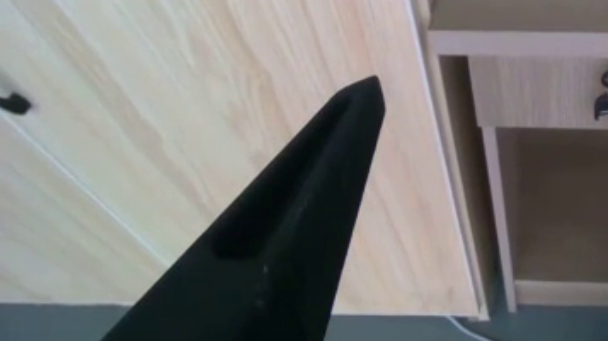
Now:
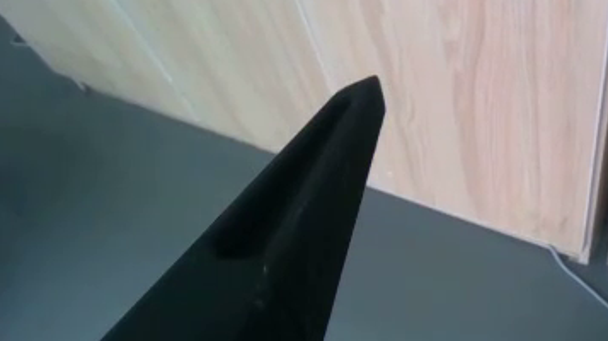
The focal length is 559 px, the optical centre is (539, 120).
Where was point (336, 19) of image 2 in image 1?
[104, 157]
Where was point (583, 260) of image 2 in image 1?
[483, 317]
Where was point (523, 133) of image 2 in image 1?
[375, 223]
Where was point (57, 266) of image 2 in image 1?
out of view
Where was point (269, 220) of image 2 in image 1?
on the gripper
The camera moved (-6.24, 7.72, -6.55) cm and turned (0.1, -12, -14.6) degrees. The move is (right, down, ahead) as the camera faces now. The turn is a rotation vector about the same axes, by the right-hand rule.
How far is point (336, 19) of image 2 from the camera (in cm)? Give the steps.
In image 1: (104, 157)
Lens distortion: small
Without the rotation = (104, 157) rotated by (-0.1, 12, 14.6) degrees = (271, 70)
Disparity in x = 271 - 336 = -65 px
Pixels from centre = 271 - 539 = -268 px
Depth = (focal length · move right - pixels from centre · move ahead) / disparity = (559 · (-6.24) - (-268) · (-6.55)) / (-65) = (-3488.16 - 1755.4) / (-65) = -5243.56 / (-65) = 80.7 cm
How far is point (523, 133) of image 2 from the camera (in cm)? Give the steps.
In image 1: (375, 223)
Lens distortion: small
Without the rotation = (375, 223) rotated by (-0.1, 12, 14.6) degrees = (476, 191)
Disparity in y = 191 - 133 = 58 px
Pixels from centre = 191 - 120 = 71 px
Depth = (focal length · move down - pixels from centre · move ahead) / disparity = (559 · 7.72 - 71 · (-6.55)) / 58 = (4315.48 - (-465.05)) / 58 = 4780.53 / 58 = 82.4 cm
